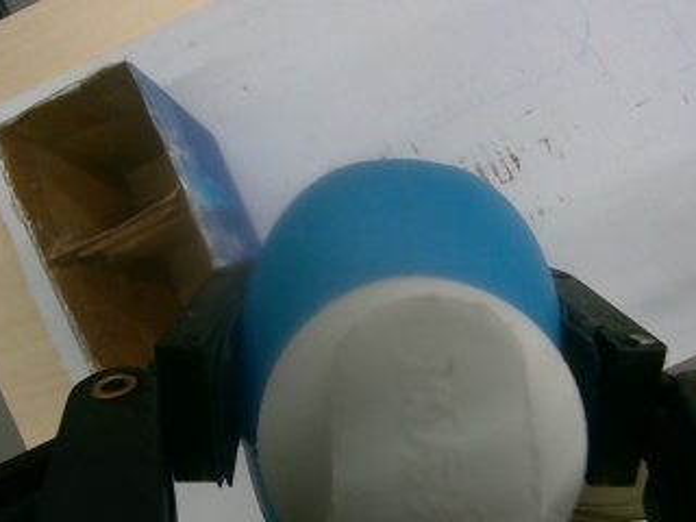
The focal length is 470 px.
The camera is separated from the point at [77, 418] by 6.2 centimeters.
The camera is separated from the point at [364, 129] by 45.3 centimeters.
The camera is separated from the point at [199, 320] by 8.0 centimeters.
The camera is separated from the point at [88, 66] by 46.6 centimeters.
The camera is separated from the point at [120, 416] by 6.3 centimeters.
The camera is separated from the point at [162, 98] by 32.1 centimeters.
